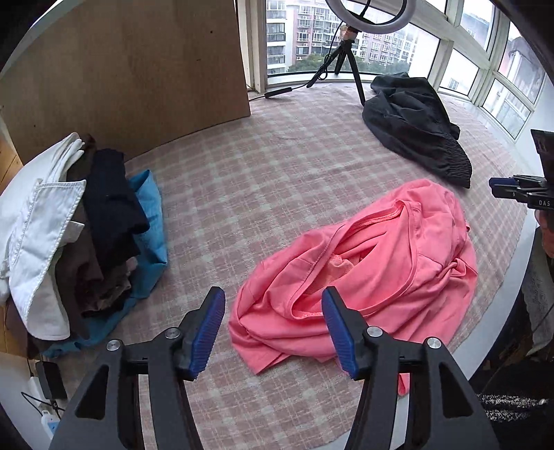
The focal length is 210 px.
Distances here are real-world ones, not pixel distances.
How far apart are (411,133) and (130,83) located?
0.57 meters

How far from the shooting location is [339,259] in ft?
0.72

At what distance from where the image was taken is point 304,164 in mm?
340

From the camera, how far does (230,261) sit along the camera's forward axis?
0.26 m

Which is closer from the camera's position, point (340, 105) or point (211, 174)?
point (211, 174)

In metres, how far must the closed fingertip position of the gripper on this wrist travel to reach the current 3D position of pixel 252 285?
0.09

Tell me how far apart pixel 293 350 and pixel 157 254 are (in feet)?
0.63

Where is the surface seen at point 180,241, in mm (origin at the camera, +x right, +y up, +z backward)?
(-127, -9, -272)

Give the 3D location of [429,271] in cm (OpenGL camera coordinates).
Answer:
(17.9, -4.3, -19.5)

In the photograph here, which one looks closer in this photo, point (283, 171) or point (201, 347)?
point (201, 347)

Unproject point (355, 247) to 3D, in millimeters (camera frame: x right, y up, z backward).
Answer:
(91, -15, -226)

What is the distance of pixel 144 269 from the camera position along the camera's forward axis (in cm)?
23.1

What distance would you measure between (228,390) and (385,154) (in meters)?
0.47

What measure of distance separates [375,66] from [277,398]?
96.3 centimetres

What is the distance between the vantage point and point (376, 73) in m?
0.57

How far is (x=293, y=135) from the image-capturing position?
37.9 centimetres

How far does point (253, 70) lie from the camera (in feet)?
1.40

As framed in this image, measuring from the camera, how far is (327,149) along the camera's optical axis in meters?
0.36

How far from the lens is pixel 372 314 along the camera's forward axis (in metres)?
0.19

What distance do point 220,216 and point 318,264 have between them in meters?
0.16

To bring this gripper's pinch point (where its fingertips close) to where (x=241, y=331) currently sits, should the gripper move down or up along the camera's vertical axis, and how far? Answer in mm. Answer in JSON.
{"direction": "down", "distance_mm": 67}

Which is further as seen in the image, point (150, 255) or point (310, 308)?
point (150, 255)

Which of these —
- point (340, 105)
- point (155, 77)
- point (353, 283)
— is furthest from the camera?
point (340, 105)

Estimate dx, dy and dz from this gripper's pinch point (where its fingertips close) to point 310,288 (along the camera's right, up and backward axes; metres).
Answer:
(0.036, -0.019, -0.075)

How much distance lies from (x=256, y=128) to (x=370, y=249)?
1.044 ft

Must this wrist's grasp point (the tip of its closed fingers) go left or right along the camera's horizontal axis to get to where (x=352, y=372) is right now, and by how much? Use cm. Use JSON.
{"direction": "right", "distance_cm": 2.8}

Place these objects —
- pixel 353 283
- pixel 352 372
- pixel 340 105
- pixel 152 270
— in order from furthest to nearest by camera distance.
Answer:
pixel 340 105, pixel 152 270, pixel 353 283, pixel 352 372
